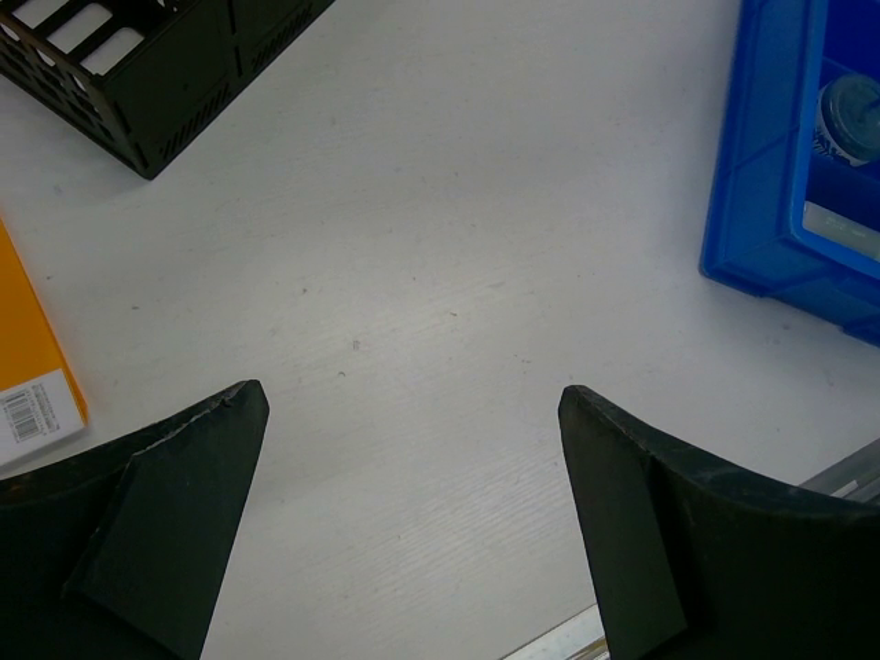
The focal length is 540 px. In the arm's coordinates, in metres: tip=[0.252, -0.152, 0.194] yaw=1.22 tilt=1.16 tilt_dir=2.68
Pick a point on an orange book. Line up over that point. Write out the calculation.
Orange book: pixel (41, 398)
Spot straight below the gripper: (341, 440)
Offset right in the picture ~ -0.155 m
Offset up in the picture ~ 0.016 m
Picture right, in the arm's axes = (cos(yaw), sin(yaw)) = (cos(1.22), sin(1.22)) = (0.344, 0.939)
Picture up, in the arm's axes = (-sin(yaw), cos(yaw)) = (-0.939, 0.344)
Move = offset right * picture right + offset up * picture up = -0.155 * (0.344, 0.939) + 0.016 * (-0.939, 0.344) = (-0.068, -0.140) m
Target = tip + move = (0.252, -0.152) + (-0.068, -0.140) = (0.184, -0.292) m
Distance to move = sqrt((-0.068)**2 + (-0.140)**2) = 0.156 m
Already lined up (within 0.02 m)? 0.156 >= 0.02, so no
